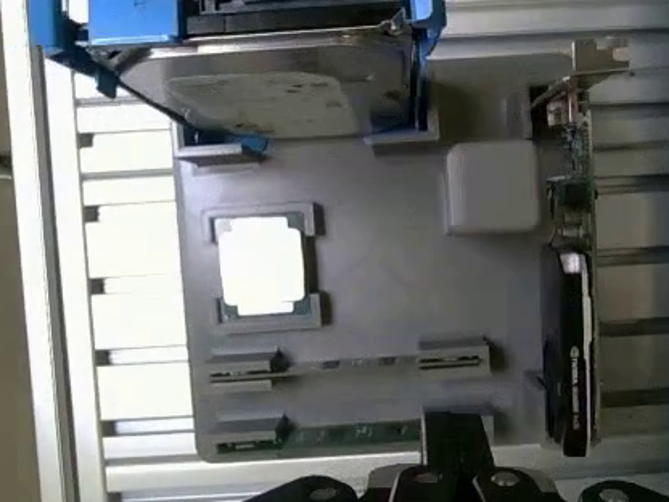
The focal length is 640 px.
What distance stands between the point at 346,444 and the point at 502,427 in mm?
85

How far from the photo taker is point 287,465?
35.5 cm

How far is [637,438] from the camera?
13.24 inches

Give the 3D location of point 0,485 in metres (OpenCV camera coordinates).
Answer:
(-0.620, 0.438, 1.238)

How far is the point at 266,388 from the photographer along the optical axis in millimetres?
323

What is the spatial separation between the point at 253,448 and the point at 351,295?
0.092 m

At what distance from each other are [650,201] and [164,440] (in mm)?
301

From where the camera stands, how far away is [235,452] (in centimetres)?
32.4

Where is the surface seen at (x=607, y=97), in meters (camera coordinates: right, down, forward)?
(0.150, -0.085, 0.334)

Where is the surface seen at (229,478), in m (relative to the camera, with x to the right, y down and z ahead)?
(-0.058, 0.127, 0.359)

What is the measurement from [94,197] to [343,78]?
0.193 metres

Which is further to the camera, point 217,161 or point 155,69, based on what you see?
point 217,161

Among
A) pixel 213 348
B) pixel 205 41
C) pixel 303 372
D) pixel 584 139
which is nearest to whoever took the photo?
pixel 205 41

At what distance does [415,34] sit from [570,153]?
0.369 feet

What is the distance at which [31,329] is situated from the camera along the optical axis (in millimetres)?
367

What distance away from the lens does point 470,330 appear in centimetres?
33.3

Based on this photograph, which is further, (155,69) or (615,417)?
(615,417)

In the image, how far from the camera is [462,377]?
1.035 ft

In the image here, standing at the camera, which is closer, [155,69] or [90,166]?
[155,69]

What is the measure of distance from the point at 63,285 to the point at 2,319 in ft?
3.209

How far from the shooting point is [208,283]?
1.142 ft

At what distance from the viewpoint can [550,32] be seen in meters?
0.336

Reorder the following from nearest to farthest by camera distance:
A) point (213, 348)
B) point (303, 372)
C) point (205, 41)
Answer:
point (205, 41)
point (303, 372)
point (213, 348)
